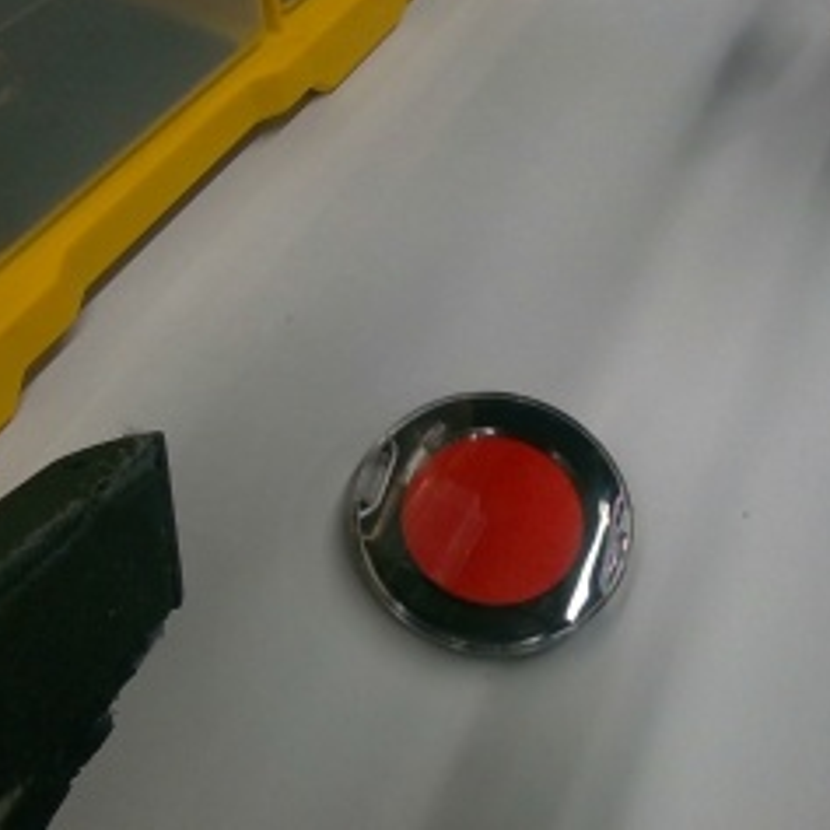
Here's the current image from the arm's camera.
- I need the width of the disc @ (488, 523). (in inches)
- 2.5 inches
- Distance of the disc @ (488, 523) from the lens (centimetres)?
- 17.1 centimetres
